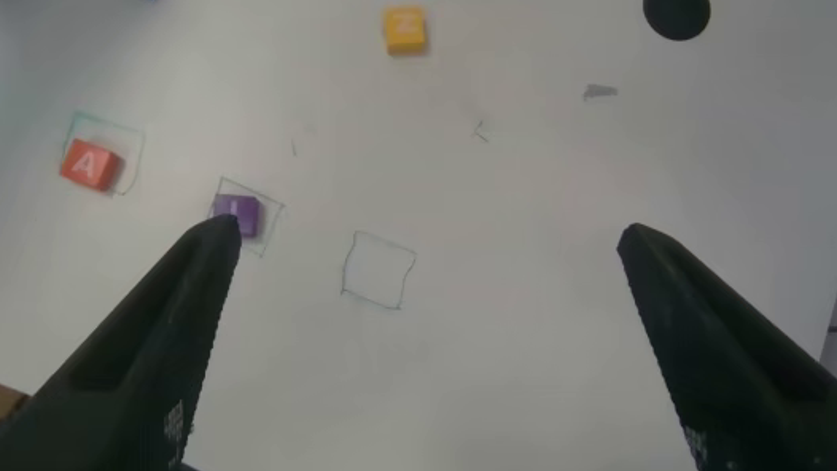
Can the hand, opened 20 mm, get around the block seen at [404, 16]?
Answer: No.
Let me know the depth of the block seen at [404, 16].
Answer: 0.40 m.
